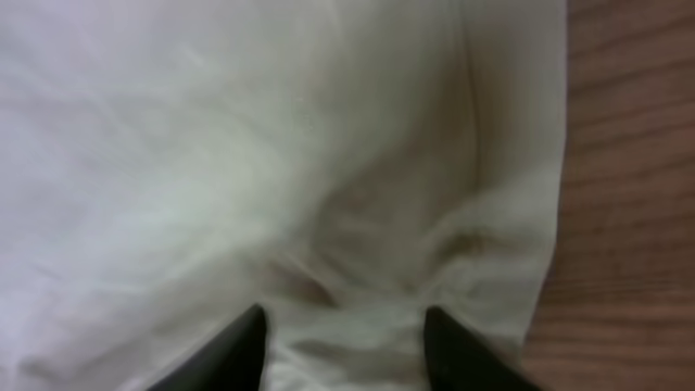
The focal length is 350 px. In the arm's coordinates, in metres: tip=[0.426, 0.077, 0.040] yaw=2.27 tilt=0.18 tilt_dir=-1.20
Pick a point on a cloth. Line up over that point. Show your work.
Cloth: pixel (288, 155)
Where the gripper would land: (365, 239)
Error right in the image ≈ -0.030 m
Error up in the image ≈ 0.032 m
Image right, in the arm's axes = (cos(yaw), sin(yaw)) = (cos(2.27), sin(2.27)) = (-0.644, 0.765)
Image up, in the arm's axes = (-sin(yaw), cos(yaw)) = (-0.765, -0.644)
Move = error right * image right + error up * image up = -0.030 * (-0.644, 0.765) + 0.032 * (-0.765, -0.644) = (-0.005, -0.044) m
Target = tip + move = (0.426, 0.077) + (-0.005, -0.044) = (0.421, 0.033) m
Distance to move = sqrt((-0.005)^2 + (-0.044)^2) = 0.044 m
Lined up to begin with (within 0.02 m)? 0.044 >= 0.02, so no
